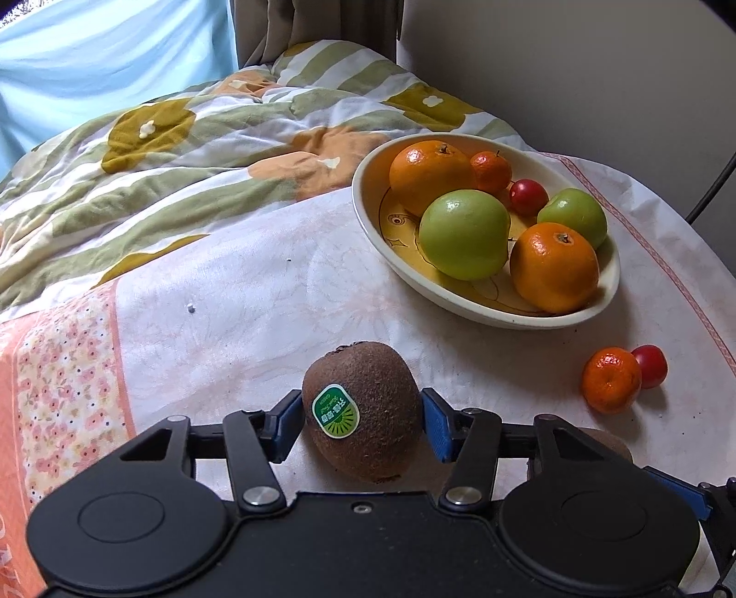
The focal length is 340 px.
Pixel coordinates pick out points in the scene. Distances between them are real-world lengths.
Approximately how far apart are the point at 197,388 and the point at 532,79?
102.7 cm

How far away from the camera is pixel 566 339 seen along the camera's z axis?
19.4cm

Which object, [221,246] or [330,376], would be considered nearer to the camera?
[330,376]

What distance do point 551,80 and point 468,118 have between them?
0.321 meters

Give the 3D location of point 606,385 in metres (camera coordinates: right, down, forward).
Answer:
(0.134, 0.036, 0.152)

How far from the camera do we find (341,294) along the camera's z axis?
203 millimetres

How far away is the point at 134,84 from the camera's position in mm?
803

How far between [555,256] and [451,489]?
15.3 centimetres

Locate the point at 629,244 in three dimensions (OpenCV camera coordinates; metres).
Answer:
(0.263, -0.075, 0.256)

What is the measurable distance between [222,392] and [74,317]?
0.142 m

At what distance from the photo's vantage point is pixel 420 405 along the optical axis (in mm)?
133

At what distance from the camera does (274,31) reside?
750 mm

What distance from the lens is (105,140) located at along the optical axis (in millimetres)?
583

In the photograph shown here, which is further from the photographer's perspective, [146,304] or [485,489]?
[146,304]

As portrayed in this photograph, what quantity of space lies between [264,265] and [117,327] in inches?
4.30

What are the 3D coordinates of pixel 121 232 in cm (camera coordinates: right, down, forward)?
(-41.8, -15.0, 47.3)

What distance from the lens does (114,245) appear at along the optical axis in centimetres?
46.3

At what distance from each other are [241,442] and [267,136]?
25.91 inches

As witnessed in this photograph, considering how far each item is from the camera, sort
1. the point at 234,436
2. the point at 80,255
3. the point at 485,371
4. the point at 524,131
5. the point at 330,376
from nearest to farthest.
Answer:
the point at 234,436 < the point at 330,376 < the point at 485,371 < the point at 80,255 < the point at 524,131

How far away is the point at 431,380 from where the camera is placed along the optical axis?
0.177 meters

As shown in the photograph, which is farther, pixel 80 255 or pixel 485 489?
pixel 80 255

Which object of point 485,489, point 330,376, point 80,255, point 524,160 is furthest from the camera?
point 80,255

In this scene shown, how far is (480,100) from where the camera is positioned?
878mm
